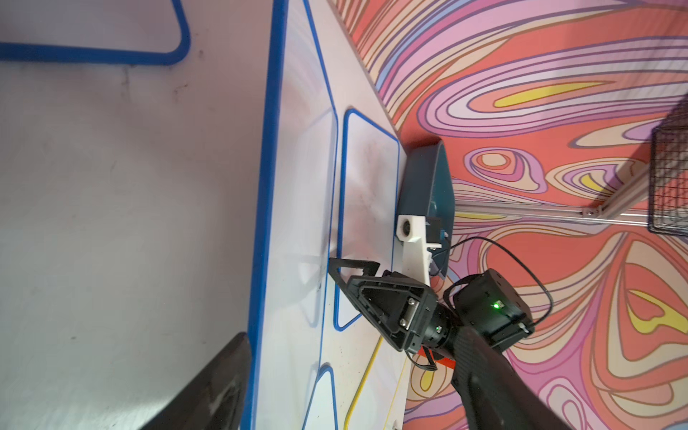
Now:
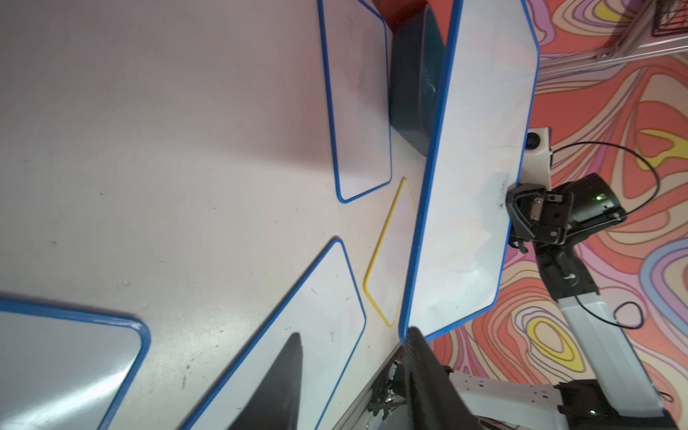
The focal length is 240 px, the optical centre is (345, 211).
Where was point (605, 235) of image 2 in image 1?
[609, 398]
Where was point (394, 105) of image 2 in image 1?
hidden
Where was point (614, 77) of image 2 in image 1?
[600, 234]
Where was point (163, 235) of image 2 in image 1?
[128, 386]
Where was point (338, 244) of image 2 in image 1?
[327, 374]
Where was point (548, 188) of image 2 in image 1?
moved
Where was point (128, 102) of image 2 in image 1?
[149, 226]
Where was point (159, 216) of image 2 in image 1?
[133, 360]
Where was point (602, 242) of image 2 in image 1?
[606, 405]
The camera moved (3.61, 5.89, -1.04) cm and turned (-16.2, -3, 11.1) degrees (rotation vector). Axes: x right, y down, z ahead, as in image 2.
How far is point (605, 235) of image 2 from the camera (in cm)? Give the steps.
In image 1: (609, 398)
Lens distortion: small, but non-square pixels can throw off triangulation
Depth ≈ 61.0 cm
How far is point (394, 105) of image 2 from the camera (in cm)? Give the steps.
In image 1: hidden, so can't triangulate
Depth ≈ 50.0 cm
